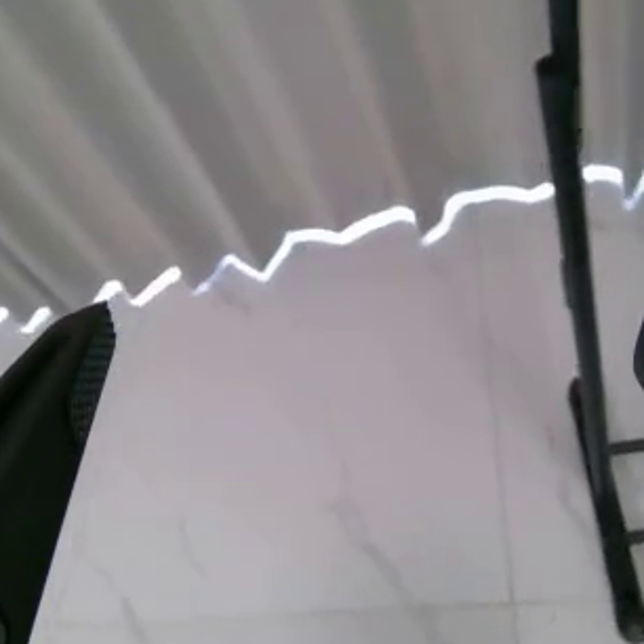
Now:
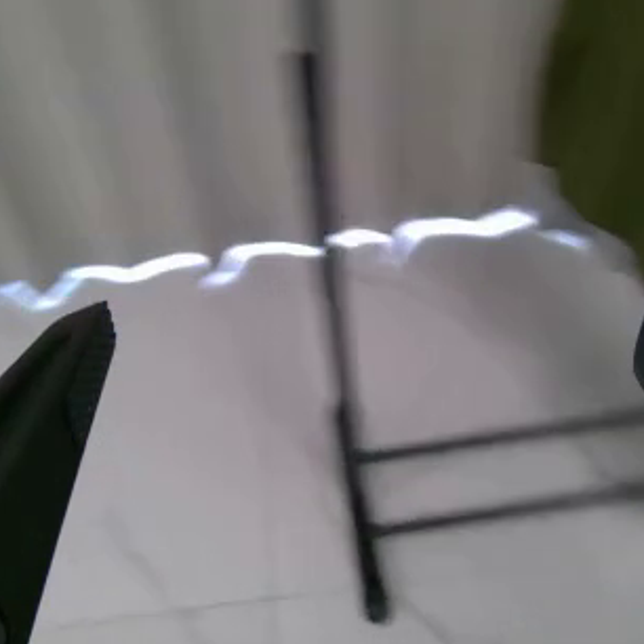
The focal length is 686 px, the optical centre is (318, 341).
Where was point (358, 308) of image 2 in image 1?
[595, 262]
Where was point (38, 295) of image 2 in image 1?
[258, 266]
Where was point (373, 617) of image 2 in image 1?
[629, 634]
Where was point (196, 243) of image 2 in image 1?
[406, 196]
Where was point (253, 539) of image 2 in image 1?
[489, 535]
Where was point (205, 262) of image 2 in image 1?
[417, 218]
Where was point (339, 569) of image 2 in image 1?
[587, 575]
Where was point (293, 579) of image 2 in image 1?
[535, 583]
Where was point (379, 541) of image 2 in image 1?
[635, 547]
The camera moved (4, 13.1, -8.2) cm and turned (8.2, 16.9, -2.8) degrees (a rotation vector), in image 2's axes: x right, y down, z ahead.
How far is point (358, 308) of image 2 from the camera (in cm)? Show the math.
Same point in image 1: (595, 262)
Lens distortion: small
Without the rotation = (595, 262) rotated by (-8.2, -16.9, 2.8) degrees = (379, 371)
Disparity in y = 371 - 308 = 63 px
Pixels from centre = 371 - 341 = 30 px
Depth = (focal length * move down - pixels from centre * move ahead) / disparity = (686 * 13.1 - 30 * (-8.2)) / 63 = (8986.6 - (-246)) / 63 = 9232.6 / 63 = 146.5 cm
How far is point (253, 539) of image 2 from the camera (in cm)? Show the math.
Same point in image 1: (489, 535)
Lens distortion: small
Without the rotation = (489, 535) rotated by (-8.2, -16.9, 2.8) degrees = (274, 643)
Disparity in y = 643 - 539 = 104 px
Pixels from centre = 643 - 341 = 302 px
Depth = (focal length * move down - pixels from centre * move ahead) / disparity = (686 * 13.1 - 302 * (-8.2)) / 104 = (8986.6 - (-2476.4)) / 104 = 11463 / 104 = 110.2 cm
